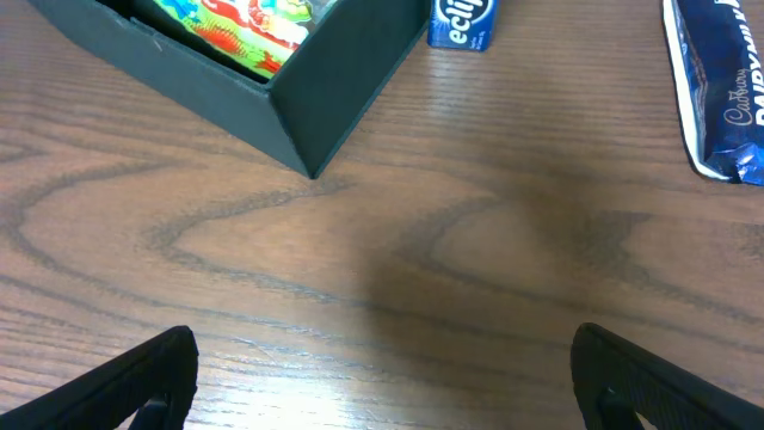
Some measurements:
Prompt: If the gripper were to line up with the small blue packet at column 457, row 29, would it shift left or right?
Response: right

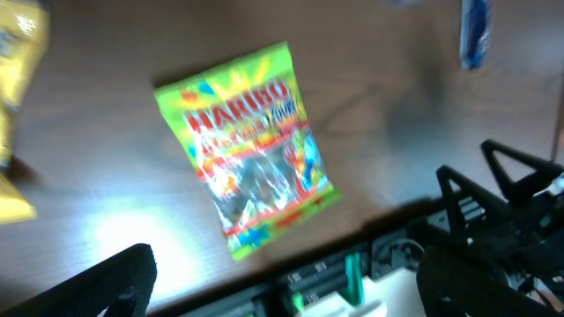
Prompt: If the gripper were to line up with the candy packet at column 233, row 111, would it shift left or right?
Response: left

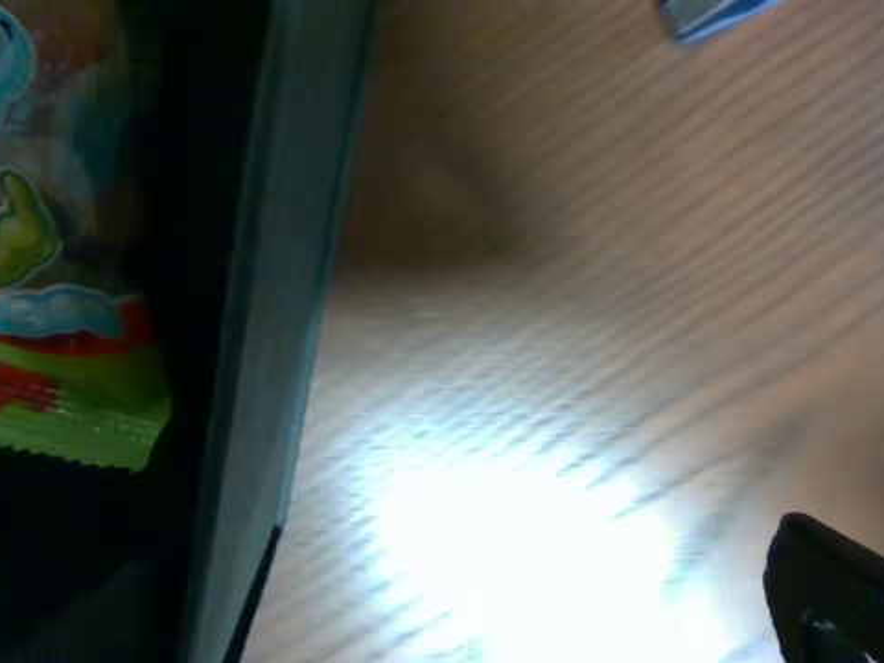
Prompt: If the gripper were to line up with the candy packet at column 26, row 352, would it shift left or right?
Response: left

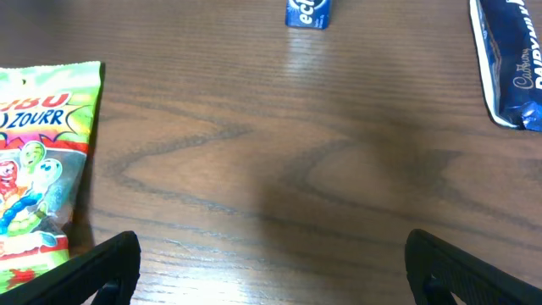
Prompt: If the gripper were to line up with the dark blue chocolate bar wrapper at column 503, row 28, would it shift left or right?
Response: right

